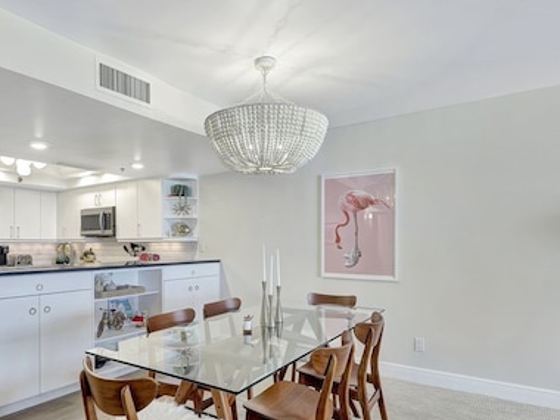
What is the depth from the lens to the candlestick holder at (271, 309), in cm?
249.0
